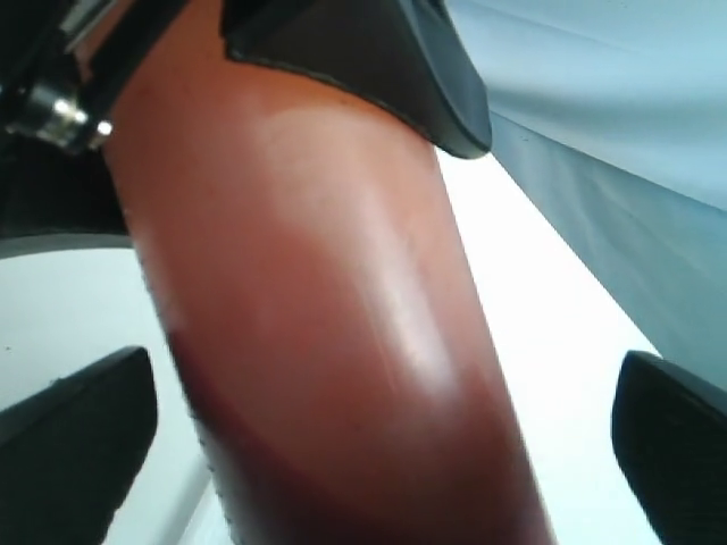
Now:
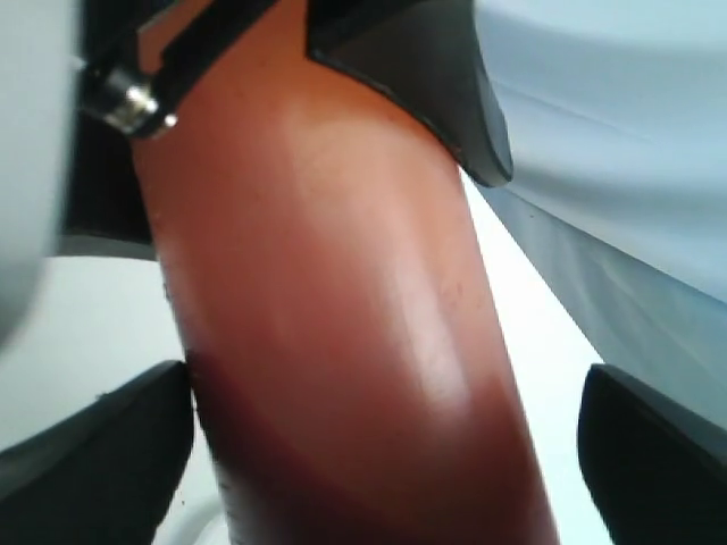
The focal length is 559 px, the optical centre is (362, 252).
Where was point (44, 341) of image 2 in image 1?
[63, 327]
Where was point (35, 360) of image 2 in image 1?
[57, 345]
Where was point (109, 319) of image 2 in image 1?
[120, 302]
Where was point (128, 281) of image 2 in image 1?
[133, 265]
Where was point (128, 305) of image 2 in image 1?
[136, 288]
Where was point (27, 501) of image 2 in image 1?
on the gripper
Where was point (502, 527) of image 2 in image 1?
on the gripper
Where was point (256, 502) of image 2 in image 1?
on the gripper
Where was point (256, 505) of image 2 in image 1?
on the gripper
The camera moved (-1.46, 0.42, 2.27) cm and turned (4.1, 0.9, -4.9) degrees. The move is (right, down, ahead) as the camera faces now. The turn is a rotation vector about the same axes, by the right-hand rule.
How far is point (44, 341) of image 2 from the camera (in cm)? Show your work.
Match in image 1: (63, 327)
Lens distortion: small
With the camera's turn undone = (63, 327) rotated by (-4.1, -0.9, 4.9) degrees = (41, 342)
Shift in x = 41 − 44 = -3 px, too small to triangulate
Depth by eye ≈ 29.6 cm
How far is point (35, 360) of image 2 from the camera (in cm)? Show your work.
Match in image 1: (57, 345)
Lens distortion: small
With the camera's turn undone = (57, 345) rotated by (-4.1, -0.9, 4.9) degrees = (33, 360)
Shift in x = 33 − 35 = -2 px, too small to triangulate
Depth by eye ≈ 28.8 cm
